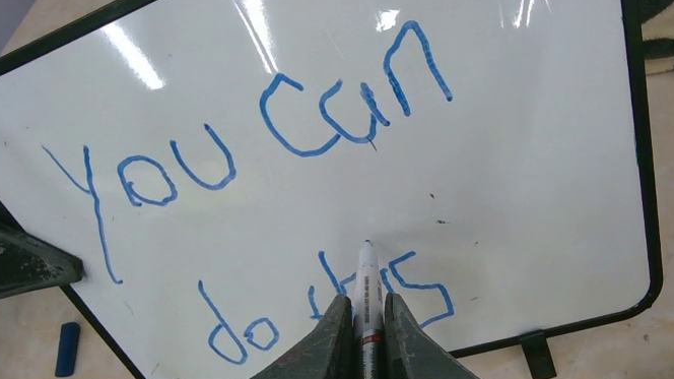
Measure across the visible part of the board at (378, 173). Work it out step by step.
Physical size ≈ 30.2 cm
Edges: (2, 203), (648, 153)
Size in pixels = √((648 − 2)² + (203 − 153)²) = 648 px
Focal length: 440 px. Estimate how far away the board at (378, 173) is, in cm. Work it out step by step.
Depth = focal length × physical size / size in pixels = 440 × 30.2 / 648 = 20.5 cm
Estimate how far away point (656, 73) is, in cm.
30.7
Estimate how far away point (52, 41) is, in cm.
17.4
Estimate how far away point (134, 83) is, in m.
0.180
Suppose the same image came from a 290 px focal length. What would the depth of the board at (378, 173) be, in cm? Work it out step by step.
Depth = focal length × physical size / size in pixels = 290 × 30.2 / 648 = 13.5 cm
